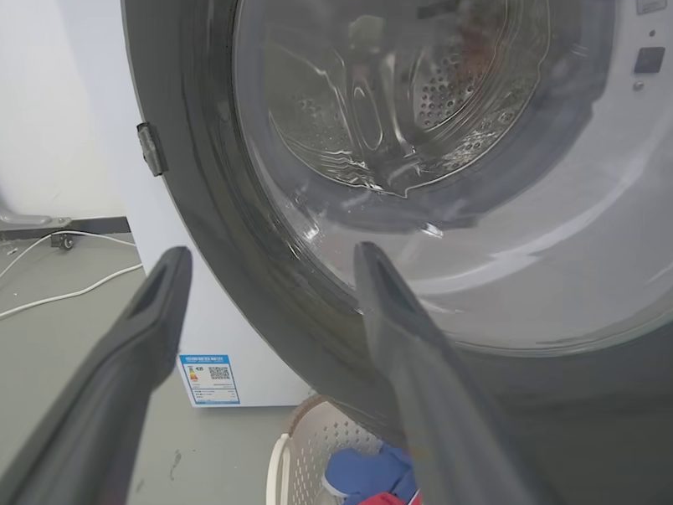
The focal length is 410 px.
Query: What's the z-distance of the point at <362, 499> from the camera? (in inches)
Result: The depth is 17.5 in.
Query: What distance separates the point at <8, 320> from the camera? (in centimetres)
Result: Somewhere near 82.5 cm.
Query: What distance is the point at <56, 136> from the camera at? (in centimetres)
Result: Close to 93.2 cm.
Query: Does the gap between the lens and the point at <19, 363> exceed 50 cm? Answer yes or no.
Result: yes
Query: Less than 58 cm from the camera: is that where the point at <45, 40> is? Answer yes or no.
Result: no
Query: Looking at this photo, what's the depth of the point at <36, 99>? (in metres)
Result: It's about 0.877 m away.
